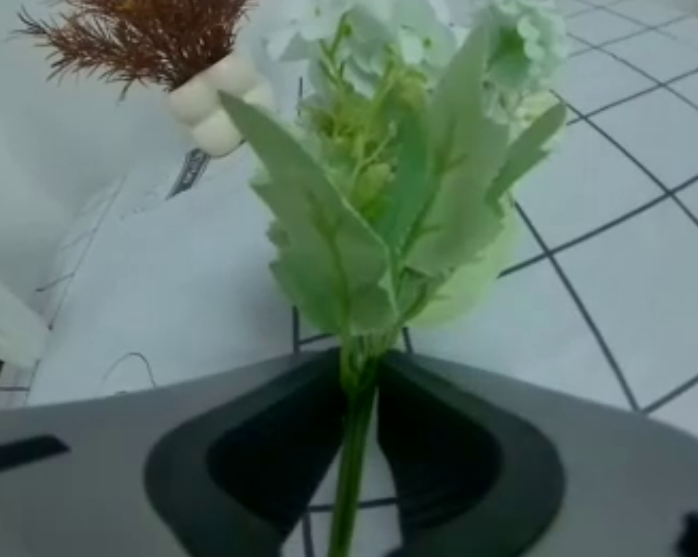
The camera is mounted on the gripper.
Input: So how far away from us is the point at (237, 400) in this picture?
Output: Its depth is about 77 millimetres.
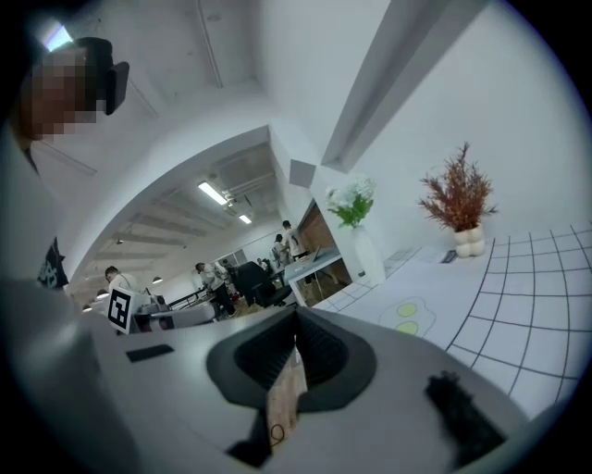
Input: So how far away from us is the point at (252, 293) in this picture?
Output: Its depth is about 2039 millimetres.
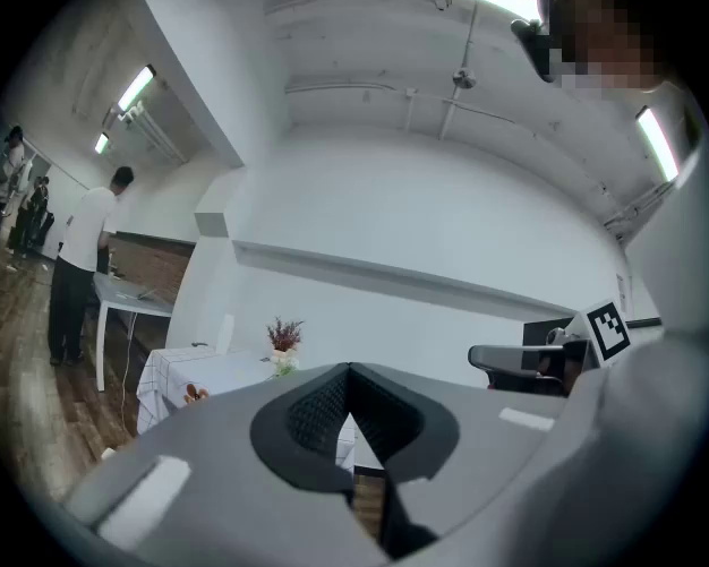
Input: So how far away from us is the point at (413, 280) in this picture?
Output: Its depth is about 1181 millimetres.
